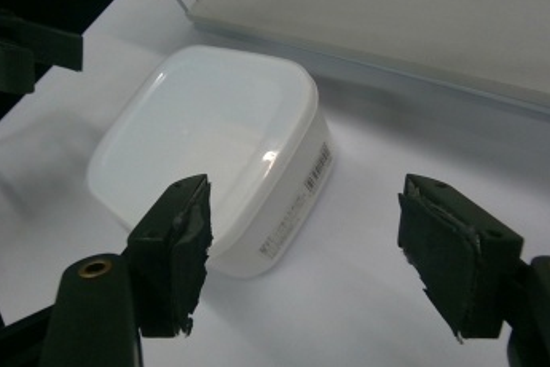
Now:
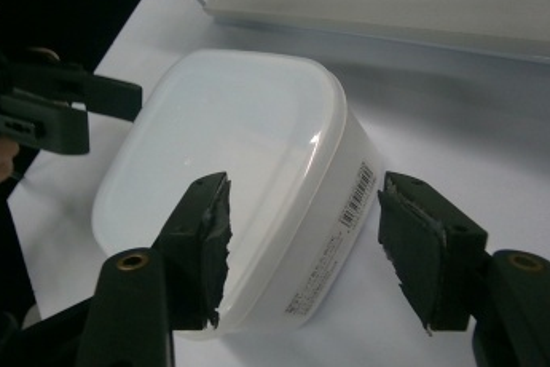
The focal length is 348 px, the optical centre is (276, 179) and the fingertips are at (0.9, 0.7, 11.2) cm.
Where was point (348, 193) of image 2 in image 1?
[312, 165]
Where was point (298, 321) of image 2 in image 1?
[268, 263]
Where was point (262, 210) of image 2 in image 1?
[242, 181]
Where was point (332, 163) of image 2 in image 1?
[300, 144]
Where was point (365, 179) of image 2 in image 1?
[325, 156]
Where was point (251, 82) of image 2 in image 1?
[242, 74]
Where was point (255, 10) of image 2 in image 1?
[235, 21]
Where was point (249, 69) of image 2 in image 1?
[241, 64]
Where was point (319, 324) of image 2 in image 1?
[289, 266]
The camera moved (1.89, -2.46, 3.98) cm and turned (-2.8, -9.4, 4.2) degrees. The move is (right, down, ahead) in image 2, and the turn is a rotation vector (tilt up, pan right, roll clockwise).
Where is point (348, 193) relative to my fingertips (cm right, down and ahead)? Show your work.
Match in image 1: (312, 165)
Lens distortion: small
With the camera's turn undone = (312, 165) rotated by (2.8, 9.4, -4.2) degrees = (370, 142)
Shift in y = 142 − 193 = -51 px
Pixels from centre = 142 − 179 = -37 px
Depth = (focal length × move down − pixels from centre × move ahead) / shift = (348 × (-2.46) − (-37) × 3.98) / (-51) = (-856.08 − (-147.26)) / (-51) = -708.82 / (-51) = 13.9 cm
Right of the camera = (x − centre x) × depth / focal length = (348 − 276) × 13.9 / 348 = 2.9 cm
Down from the camera = (y − centre y) × depth / focal length = (193 − 179) × 13.9 / 348 = 0.6 cm
Offset = (right, down, depth) − fingertips = (2.9, 0.6, 13.9) − (0.9, 0.7, 11.2) = (2.0, -0.1, 2.7) cm
Between the fingers? no
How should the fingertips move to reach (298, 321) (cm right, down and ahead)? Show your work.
Match in image 1: (268, 263)
Lens distortion: small
With the camera's turn undone = (268, 263) rotated by (2.8, 9.4, -4.2) degrees = (331, 244)
Shift in y = 244 − 321 = -77 px
Pixels from centre = 244 − 179 = 65 px
Depth = (focal length × move down − pixels from centre × move ahead) / shift = (348 × (-2.46) − 65 × 3.98) / (-77) = (-856.08 − 258.7) / (-77) = -1114.78 / (-77) = 14.5 cm
Right of the camera = (x − centre x) × depth / focal length = (298 − 276) × 14.5 / 348 = 0.9 cm
Down from the camera = (y − centre y) × depth / focal length = (321 − 179) × 14.5 / 348 = 5.9 cm
Offset = (right, down, depth) − fingertips = (0.9, 5.9, 14.5) − (0.9, 0.7, 11.2) = (0.0, 5.2, 3.3) cm
Between the fingers? no
